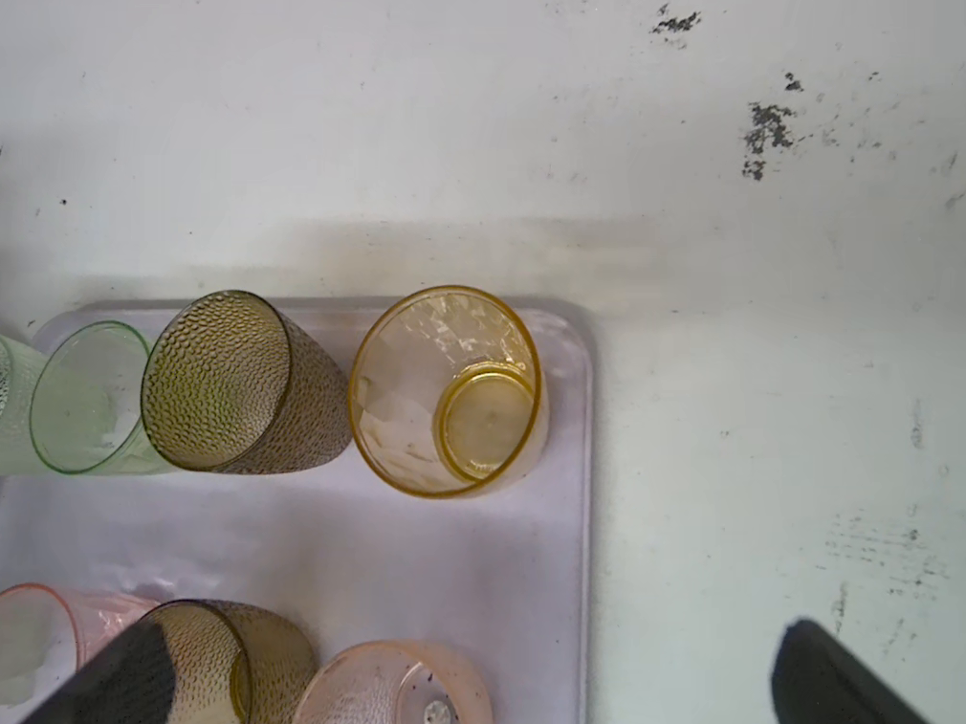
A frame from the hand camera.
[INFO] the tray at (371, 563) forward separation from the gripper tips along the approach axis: 18 centimeters.
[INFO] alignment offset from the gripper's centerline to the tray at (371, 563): Left: 5 centimeters and down: 19 centimeters.
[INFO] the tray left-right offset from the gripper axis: Left: 5 centimeters.
